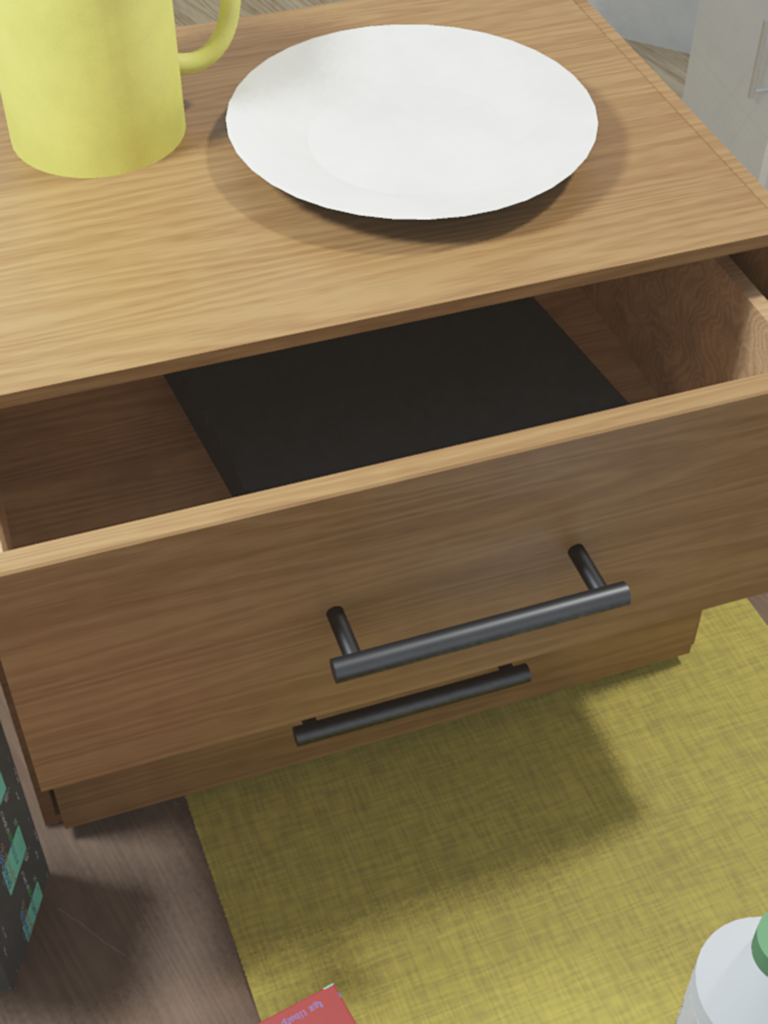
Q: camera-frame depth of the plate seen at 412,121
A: 72 centimetres
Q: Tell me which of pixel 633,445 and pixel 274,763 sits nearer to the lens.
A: pixel 633,445
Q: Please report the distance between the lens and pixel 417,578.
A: 60 centimetres
